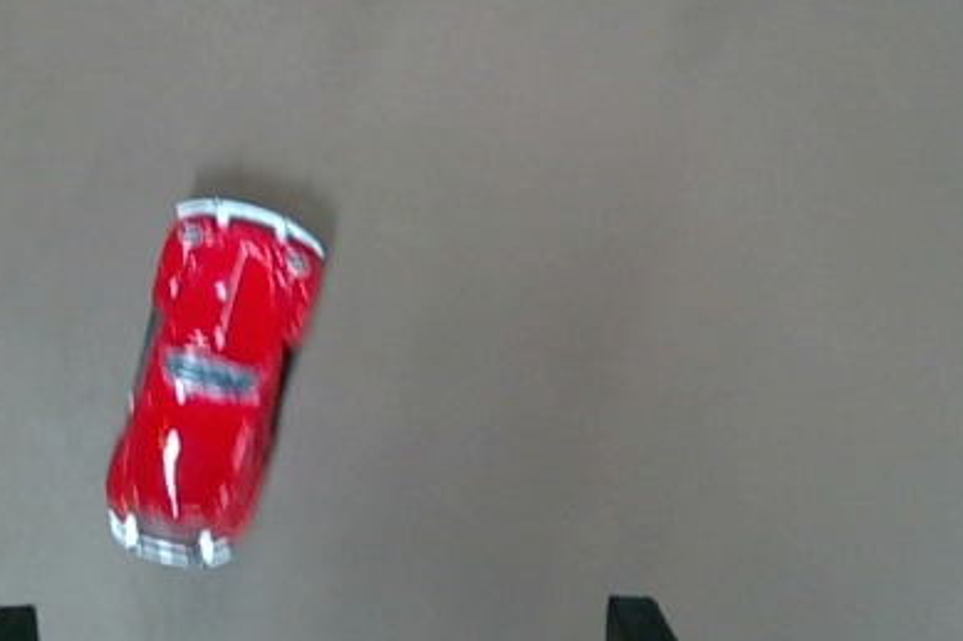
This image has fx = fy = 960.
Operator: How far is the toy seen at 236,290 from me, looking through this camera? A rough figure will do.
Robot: Around 0.26 m.
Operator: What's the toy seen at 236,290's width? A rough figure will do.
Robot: The toy seen at 236,290: about 0.04 m.
